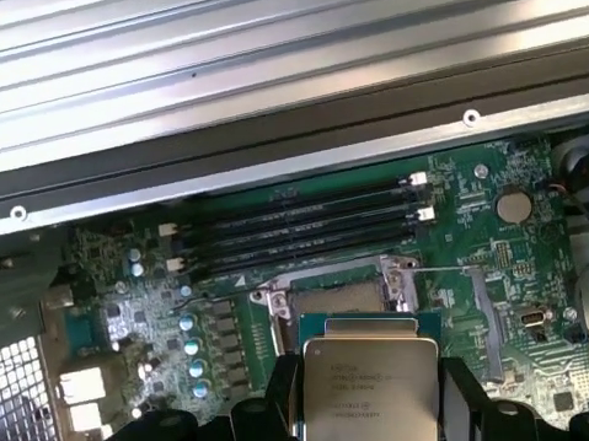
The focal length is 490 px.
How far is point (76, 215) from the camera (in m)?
0.146
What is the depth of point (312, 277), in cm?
29.5
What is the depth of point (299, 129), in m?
0.142
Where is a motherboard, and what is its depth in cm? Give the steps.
Pixel: (191, 291)
Edge pixels: (67, 370), (573, 276)
Size in the image = √((573 − 67)² + (370 − 276)²) = 515 px
True size ≈ 30.4 cm
Depth = focal length × true size / size in the image = 490 × 30.4 / 515 = 28.9 cm
